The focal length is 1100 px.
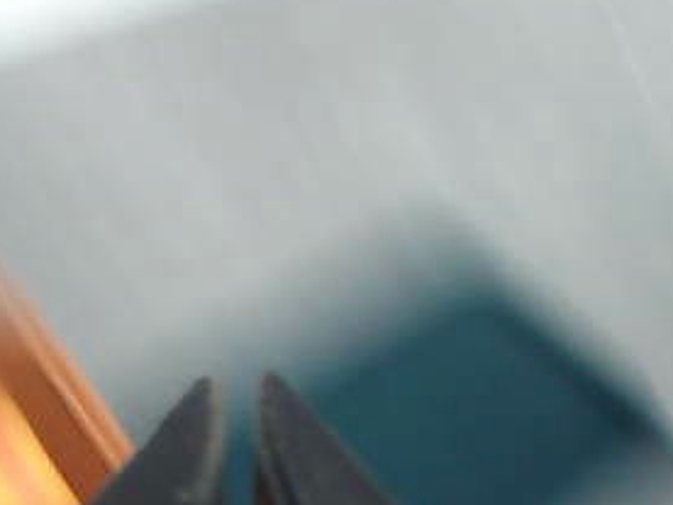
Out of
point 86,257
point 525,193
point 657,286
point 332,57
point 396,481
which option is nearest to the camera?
point 396,481

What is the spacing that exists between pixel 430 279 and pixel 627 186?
0.544 feet

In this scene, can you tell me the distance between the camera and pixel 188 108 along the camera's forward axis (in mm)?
711

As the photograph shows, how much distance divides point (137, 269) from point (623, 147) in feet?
1.099

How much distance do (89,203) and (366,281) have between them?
0.549 feet

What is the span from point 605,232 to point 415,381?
0.179 meters

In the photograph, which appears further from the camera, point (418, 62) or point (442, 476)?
point (418, 62)

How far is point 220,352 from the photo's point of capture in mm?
571

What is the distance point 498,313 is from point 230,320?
5.70 inches

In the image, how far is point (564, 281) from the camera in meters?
0.642

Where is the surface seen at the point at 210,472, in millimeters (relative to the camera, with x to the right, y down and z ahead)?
(-12, 20, 103)

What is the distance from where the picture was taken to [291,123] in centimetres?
71.5

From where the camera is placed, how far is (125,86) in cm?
71.6

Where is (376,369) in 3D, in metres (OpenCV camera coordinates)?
(0.020, 0.059, 0.574)

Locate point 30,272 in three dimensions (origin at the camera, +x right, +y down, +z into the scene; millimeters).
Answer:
(-166, 11, 593)

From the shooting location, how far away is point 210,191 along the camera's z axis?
657mm

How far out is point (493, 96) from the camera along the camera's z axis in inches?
30.08

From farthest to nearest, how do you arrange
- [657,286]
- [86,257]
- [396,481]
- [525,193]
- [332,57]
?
[332,57] > [525,193] > [657,286] > [86,257] > [396,481]

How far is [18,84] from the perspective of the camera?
703 millimetres

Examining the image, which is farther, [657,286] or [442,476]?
[657,286]

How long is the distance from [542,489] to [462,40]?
0.379 m

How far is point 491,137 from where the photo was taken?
730 mm
